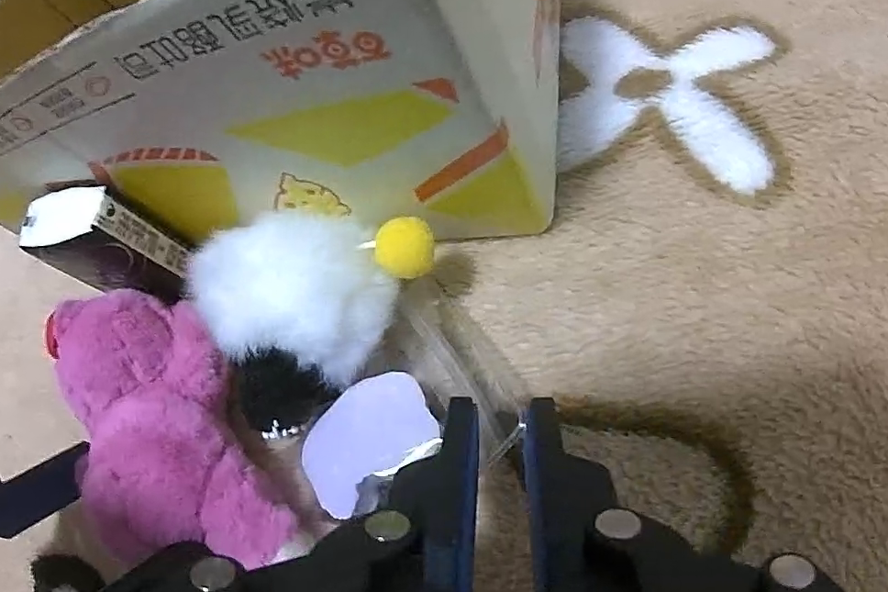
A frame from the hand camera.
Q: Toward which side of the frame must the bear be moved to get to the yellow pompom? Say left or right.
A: right
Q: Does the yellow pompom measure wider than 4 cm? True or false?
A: false
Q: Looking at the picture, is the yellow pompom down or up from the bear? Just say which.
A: up
